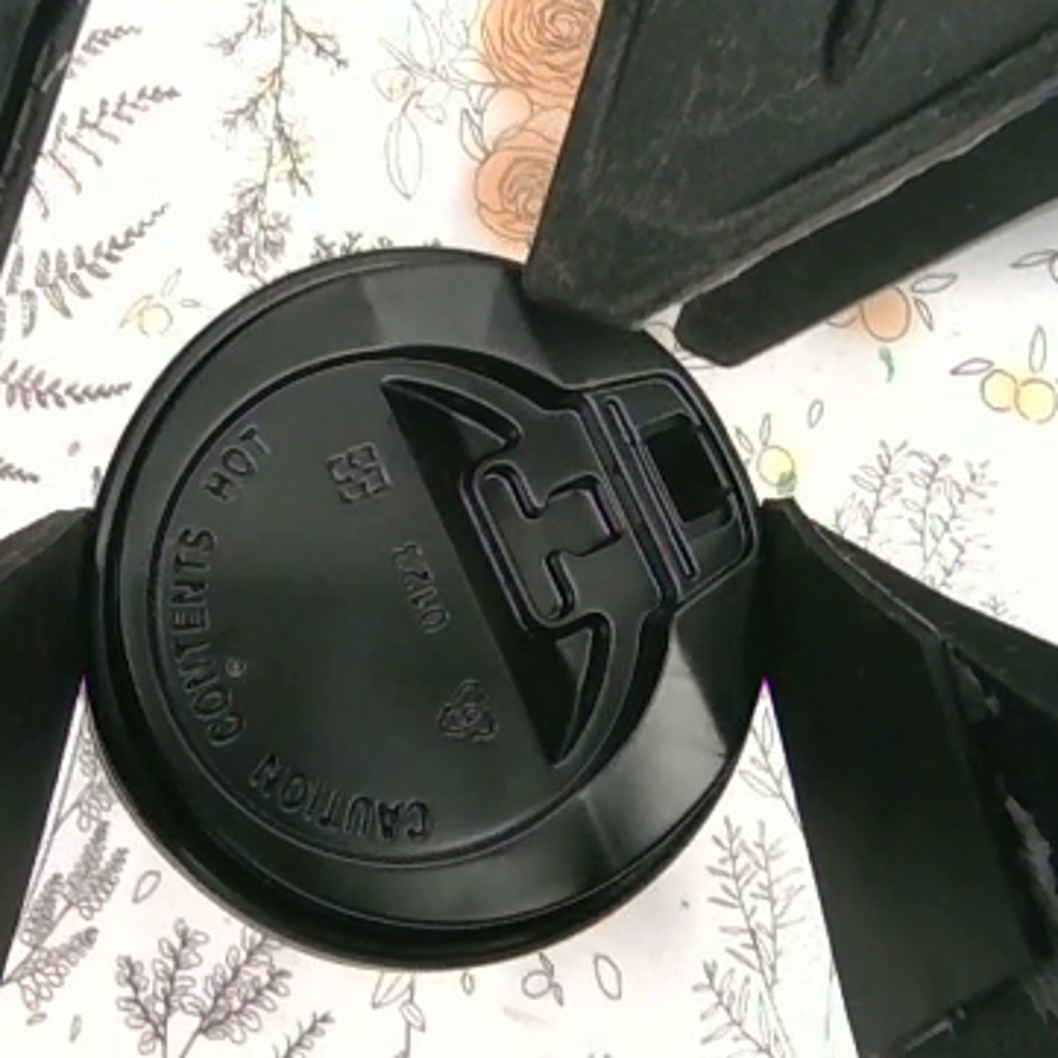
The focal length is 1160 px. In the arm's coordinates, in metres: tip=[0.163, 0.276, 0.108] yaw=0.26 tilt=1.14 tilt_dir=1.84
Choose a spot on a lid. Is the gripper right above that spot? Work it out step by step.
Lid: pixel (423, 684)
Where the gripper would land: (424, 538)
Error right in the picture ≈ 0.000 m
Error up in the picture ≈ -0.019 m
Picture right, in the arm's axes = (cos(yaw), sin(yaw)) = (cos(0.26), sin(0.26)) = (0.966, 0.257)
Picture up, in the arm's axes = (-sin(yaw), cos(yaw)) = (-0.257, 0.966)
Move = error right × picture right + error up × picture up = 0.000 × (0.966, 0.257) + (-0.019) × (-0.257, 0.966) = (0.005, -0.018) m
Goal = tip + move = (0.163, 0.276) + (0.005, -0.018) = (0.168, 0.258) m
Distance to move = √(0.005² + (-0.018)²) = 0.019 m
Lined up (within 0.02 m)? 0.019 < 0.02, so yes
